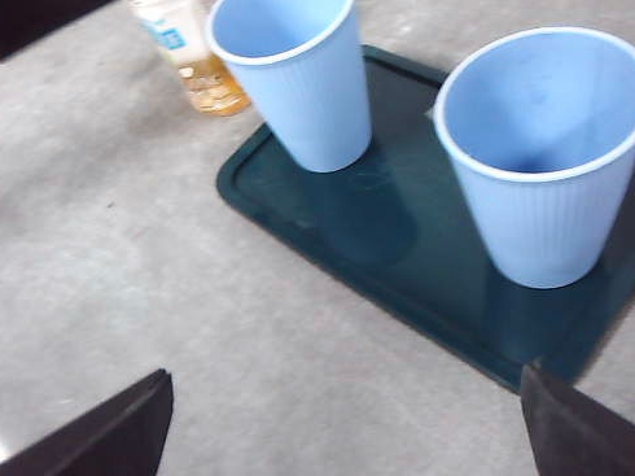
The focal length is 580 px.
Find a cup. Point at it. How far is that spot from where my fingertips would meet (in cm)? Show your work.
Where the fingertips would meet: pixel (349, 386), depth ≈ 12.3 cm
Cup: pixel (546, 114), depth ≈ 28.5 cm
Ahead = object depth − fingertip depth = 28.5 − 12.3 = 16.2 cm
Right of the fingertips ≈ 9.7 cm
Down from the fingertips ≈ -9.3 cm
Distance = √(ahead² + right² + down²) = √(16.2² + 9.7² + (-9.3)²) = 21.0 cm
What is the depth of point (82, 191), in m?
0.453
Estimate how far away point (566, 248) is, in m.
0.264
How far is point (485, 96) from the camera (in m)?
0.272
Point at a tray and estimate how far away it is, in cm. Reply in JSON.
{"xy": [384, 222], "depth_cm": 35.5}
